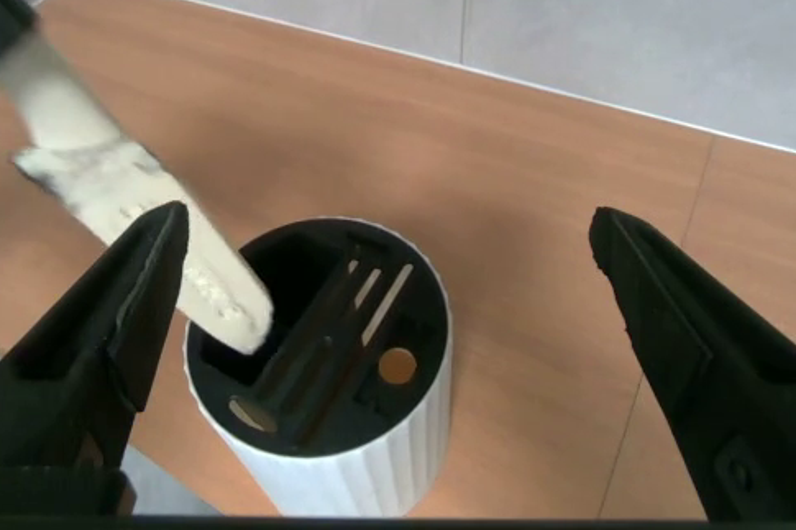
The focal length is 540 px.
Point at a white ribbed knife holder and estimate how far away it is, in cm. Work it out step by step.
Position in the image: (325, 407)
Edges: (186, 367), (450, 367)
Size in pixels = 450 − 186 = 264 px
Physical size ≈ 13.7 cm
Distance from the camera = focal length × physical size / size in pixels = 540 × 13.7 / 264 = 28.0 cm
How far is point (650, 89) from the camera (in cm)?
62.8
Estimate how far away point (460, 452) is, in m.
0.446
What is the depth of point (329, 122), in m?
0.717
